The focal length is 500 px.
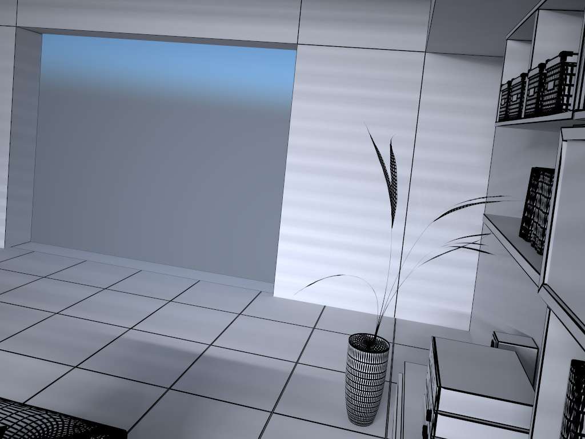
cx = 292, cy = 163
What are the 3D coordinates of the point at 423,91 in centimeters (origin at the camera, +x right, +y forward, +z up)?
(106, 409, 58)

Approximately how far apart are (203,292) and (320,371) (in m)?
1.56

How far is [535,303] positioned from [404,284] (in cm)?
193

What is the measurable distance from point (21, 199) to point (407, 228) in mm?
3942

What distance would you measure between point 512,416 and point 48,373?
2462 mm

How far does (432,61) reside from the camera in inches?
160

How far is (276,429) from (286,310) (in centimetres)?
164

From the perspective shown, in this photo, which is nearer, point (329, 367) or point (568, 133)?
point (568, 133)

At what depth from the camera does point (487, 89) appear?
3982mm

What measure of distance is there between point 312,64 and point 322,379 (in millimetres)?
2474

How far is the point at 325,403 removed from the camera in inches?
112

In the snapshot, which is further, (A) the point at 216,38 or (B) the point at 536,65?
(A) the point at 216,38

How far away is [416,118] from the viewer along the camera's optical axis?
4.12 metres

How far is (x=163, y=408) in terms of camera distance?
2.63 metres

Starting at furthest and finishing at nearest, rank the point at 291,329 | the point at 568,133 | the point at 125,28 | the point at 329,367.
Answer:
the point at 125,28
the point at 291,329
the point at 329,367
the point at 568,133

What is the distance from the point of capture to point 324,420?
2672 mm

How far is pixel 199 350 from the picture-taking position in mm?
3320

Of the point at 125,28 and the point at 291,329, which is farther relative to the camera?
the point at 125,28

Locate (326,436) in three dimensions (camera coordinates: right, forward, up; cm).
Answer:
(17, 254, -137)

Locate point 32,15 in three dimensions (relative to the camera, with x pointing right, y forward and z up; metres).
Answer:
(-2.52, 4.88, 1.44)

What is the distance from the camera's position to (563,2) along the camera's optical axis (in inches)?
62.8

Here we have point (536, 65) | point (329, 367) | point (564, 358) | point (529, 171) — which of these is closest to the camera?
point (564, 358)

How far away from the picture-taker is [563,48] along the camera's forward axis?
169cm
